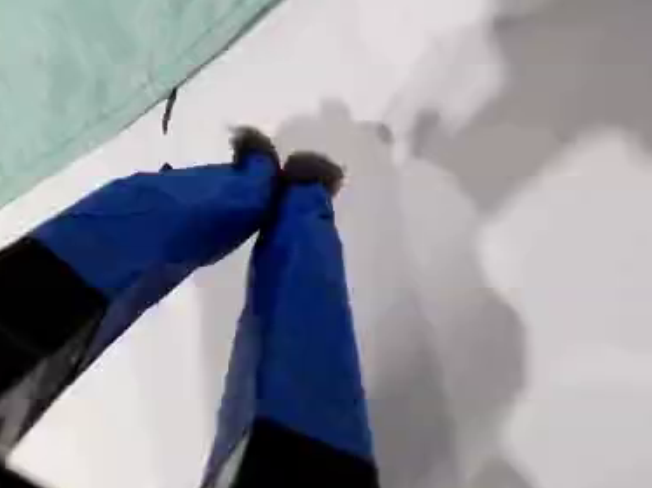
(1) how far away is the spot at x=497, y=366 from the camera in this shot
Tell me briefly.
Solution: Relative to the camera, the spot at x=497, y=366 sits at a depth of 19 cm.
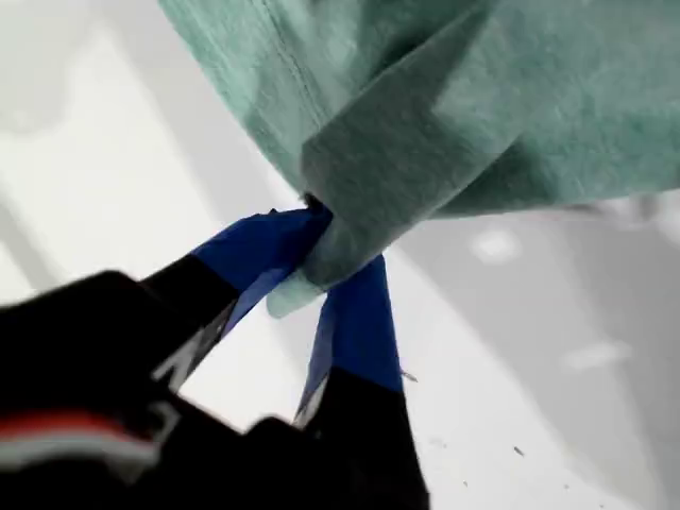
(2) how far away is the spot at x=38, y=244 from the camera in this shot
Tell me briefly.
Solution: Relative to the camera, the spot at x=38, y=244 sits at a depth of 25 cm.
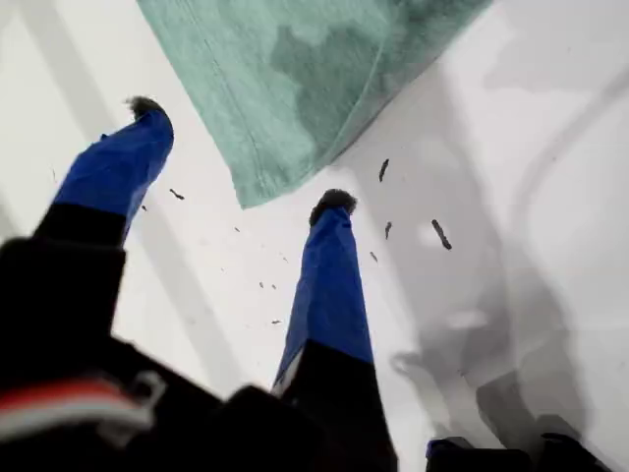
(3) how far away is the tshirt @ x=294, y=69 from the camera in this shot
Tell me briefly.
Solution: Relative to the camera, the tshirt @ x=294, y=69 sits at a depth of 22 cm.
